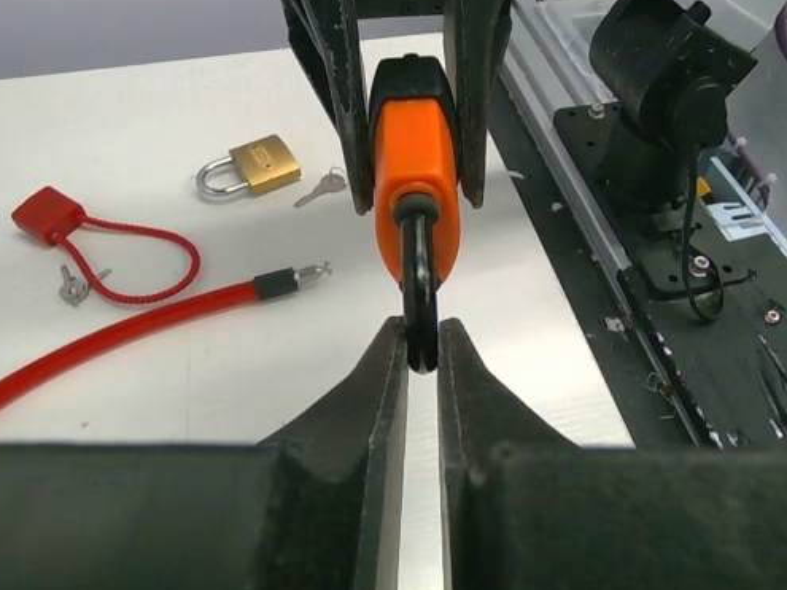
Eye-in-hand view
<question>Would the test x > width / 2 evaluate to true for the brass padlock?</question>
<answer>No.</answer>
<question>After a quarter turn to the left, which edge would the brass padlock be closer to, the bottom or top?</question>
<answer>Bottom.</answer>
